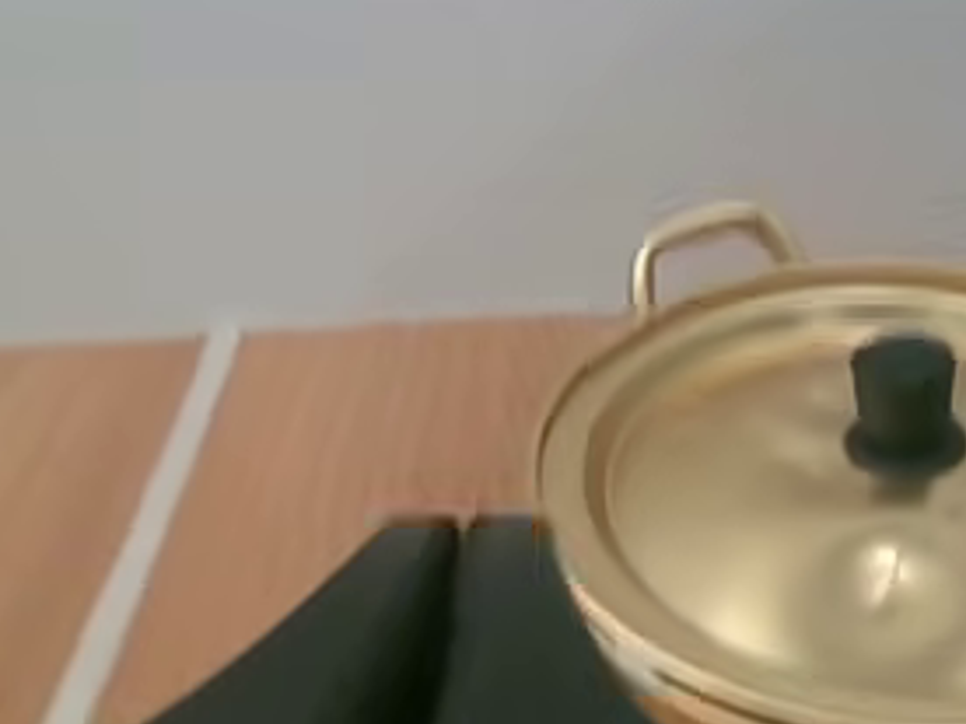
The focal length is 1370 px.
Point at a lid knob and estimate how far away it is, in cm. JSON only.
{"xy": [904, 431], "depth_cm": 29.9}
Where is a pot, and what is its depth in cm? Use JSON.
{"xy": [932, 547], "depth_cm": 28.4}
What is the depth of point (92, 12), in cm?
46.8
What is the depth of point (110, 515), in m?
0.432
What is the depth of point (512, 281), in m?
0.522
